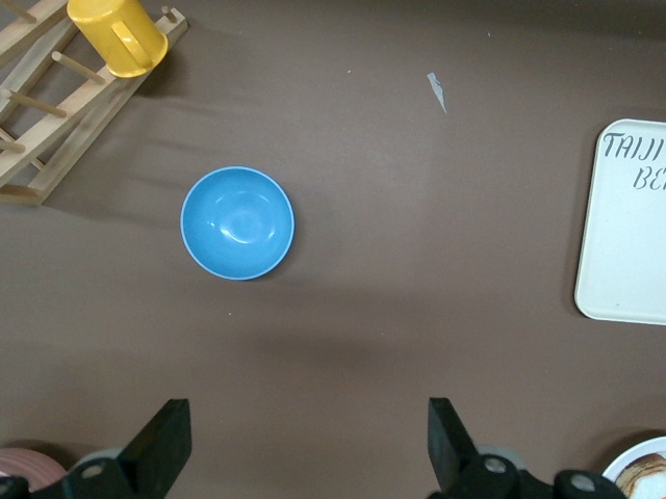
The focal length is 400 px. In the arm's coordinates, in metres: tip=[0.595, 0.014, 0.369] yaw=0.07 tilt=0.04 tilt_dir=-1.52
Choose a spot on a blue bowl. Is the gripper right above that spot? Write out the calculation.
Blue bowl: pixel (237, 224)
Spot straight below the gripper: (329, 264)
Gap right in the picture ≈ -0.116 m
Gap up in the picture ≈ 0.058 m
Picture right, in the arm's axes = (cos(yaw), sin(yaw)) = (cos(0.07), sin(0.07)) = (0.998, 0.070)
Picture up, in the arm's axes = (-sin(yaw), cos(yaw)) = (-0.070, 0.998)
Move = gap right × picture right + gap up × picture up = -0.116 × (0.998, 0.070) + 0.058 × (-0.070, 0.998) = (-0.120, 0.050) m
Goal = tip + move = (0.595, 0.014) + (-0.120, 0.050) = (0.475, 0.064) m
Length of the move = √((-0.120)² + 0.050²) = 0.130 m
Lined up (within 0.02 m)? 0.130 ≥ 0.02, so no
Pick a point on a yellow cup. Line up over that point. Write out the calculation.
Yellow cup: pixel (118, 36)
Spot straight below the gripper: (329, 264)
Gap right in the picture ≈ -0.207 m
Gap up in the picture ≈ 0.255 m
Picture right, in the arm's axes = (cos(yaw), sin(yaw)) = (cos(0.07), sin(0.07)) = (0.998, 0.070)
Picture up, in the arm's axes = (-sin(yaw), cos(yaw)) = (-0.070, 0.998)
Move = gap right × picture right + gap up × picture up = -0.207 × (0.998, 0.070) + 0.255 × (-0.070, 0.998) = (-0.224, 0.240) m
Goal = tip + move = (0.595, 0.014) + (-0.224, 0.240) = (0.371, 0.254) m
Length of the move = √((-0.224)² + 0.240²) = 0.328 m
Lined up before moving (within 0.02 m)? 0.328 ≥ 0.02, so no
